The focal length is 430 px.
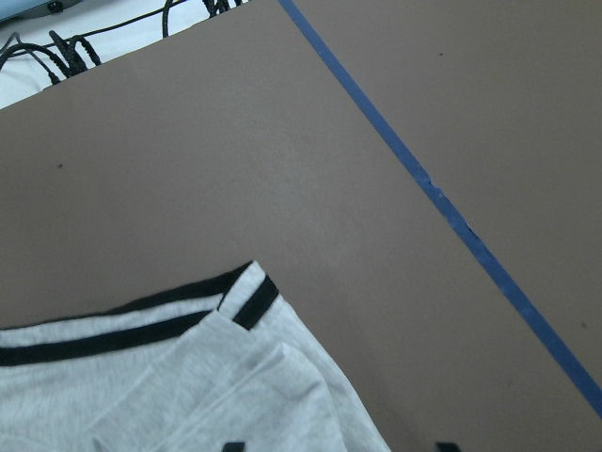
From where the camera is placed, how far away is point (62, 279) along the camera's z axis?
272 mm

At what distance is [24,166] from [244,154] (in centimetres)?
16.0

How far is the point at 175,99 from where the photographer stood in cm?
33.3

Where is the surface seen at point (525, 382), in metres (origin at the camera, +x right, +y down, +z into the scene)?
(0.119, 0.085, 0.232)

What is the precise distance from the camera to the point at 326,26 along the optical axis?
0.357m

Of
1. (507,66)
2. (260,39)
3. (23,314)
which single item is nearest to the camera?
(23,314)

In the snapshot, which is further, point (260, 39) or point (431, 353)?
point (260, 39)

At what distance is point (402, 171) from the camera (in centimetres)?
29.3

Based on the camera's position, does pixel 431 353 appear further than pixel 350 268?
No

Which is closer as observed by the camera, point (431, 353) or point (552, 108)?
point (431, 353)

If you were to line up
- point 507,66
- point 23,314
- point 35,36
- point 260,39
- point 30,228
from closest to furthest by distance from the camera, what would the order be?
point 23,314, point 30,228, point 507,66, point 260,39, point 35,36

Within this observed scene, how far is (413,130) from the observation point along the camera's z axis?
30.7 cm

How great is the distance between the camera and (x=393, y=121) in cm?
31.1

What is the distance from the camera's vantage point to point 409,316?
250mm

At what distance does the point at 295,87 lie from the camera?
331mm

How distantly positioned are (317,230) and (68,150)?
0.637 ft

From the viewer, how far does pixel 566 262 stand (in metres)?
0.259

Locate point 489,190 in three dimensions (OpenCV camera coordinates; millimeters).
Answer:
(122, -22, 283)

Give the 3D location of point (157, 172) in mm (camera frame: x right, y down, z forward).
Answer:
(-101, -36, 304)

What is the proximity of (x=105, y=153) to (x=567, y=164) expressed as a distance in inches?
12.58

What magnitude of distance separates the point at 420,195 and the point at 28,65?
483mm

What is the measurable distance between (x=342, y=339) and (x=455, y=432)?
7.4 cm

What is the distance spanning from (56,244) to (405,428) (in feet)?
0.790
